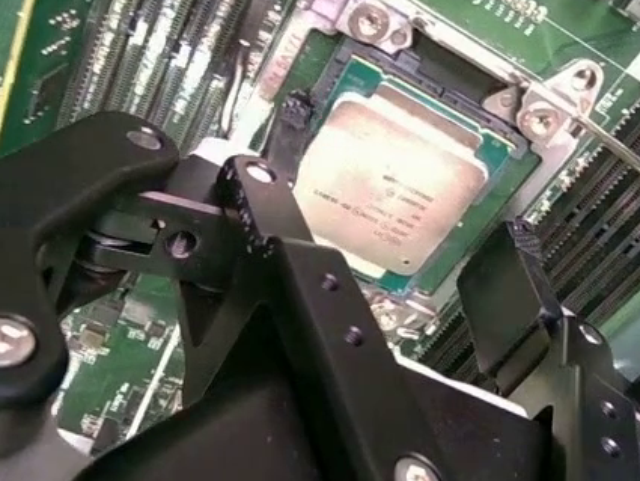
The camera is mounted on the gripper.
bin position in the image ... not in the image
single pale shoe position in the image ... no single pale shoe in view
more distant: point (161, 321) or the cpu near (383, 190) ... point (161, 321)
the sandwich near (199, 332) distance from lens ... not in this picture
